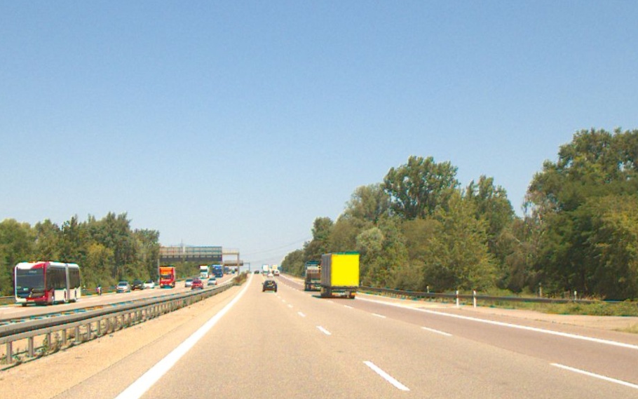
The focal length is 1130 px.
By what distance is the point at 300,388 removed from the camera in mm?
16392

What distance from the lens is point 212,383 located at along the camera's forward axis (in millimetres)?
17096

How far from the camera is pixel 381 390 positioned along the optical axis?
1616cm

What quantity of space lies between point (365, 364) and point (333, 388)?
5.06m

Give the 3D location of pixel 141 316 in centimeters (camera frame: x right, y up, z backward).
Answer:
(-678, -427, -4293)

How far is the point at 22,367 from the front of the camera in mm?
19971

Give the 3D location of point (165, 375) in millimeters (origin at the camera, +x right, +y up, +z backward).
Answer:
(-2564, -2788, -18657)

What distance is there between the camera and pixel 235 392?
1578cm

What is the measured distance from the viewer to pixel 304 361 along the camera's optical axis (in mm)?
21964

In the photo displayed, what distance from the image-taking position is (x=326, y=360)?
2259cm

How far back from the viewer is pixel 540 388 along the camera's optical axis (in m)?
17.0

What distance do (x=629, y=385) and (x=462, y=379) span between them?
2.64m

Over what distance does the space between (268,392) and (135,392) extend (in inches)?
73.1

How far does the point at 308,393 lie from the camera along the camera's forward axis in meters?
15.7

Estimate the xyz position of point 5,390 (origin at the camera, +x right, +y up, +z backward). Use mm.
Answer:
(-4438, -2574, -15782)
